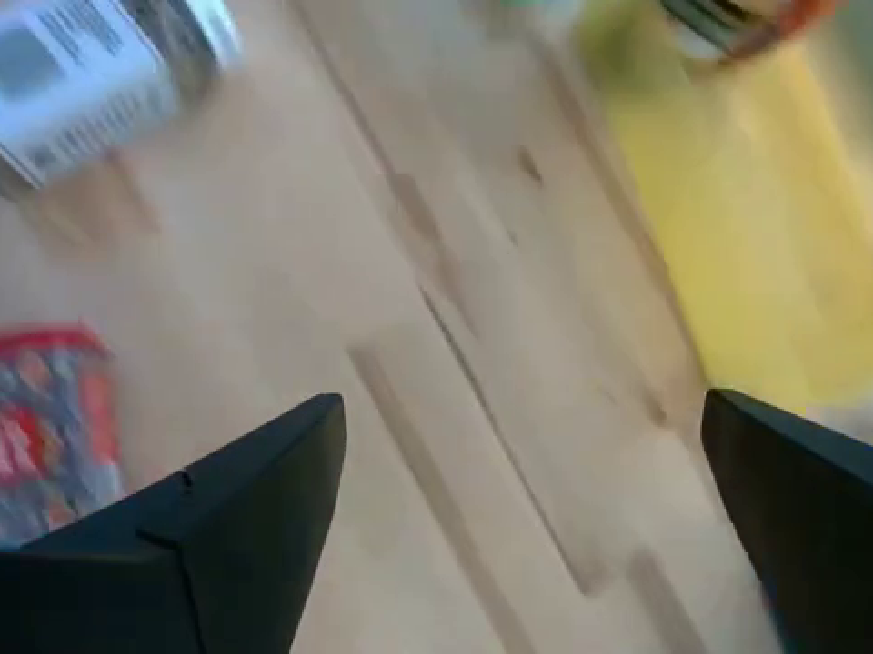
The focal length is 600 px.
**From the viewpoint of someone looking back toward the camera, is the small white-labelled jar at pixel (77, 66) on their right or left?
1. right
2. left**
1

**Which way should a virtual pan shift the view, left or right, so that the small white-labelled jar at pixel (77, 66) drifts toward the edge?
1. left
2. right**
2

